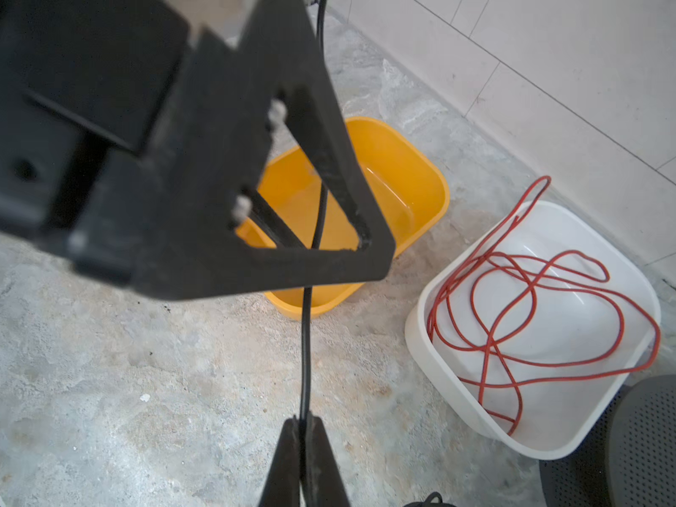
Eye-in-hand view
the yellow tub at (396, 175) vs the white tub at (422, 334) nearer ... the white tub
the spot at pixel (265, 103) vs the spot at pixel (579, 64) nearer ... the spot at pixel (265, 103)
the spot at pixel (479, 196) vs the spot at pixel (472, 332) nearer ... the spot at pixel (472, 332)
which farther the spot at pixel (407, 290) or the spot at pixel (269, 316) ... the spot at pixel (407, 290)
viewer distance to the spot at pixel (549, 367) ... 320 mm
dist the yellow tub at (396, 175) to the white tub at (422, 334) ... 208 mm
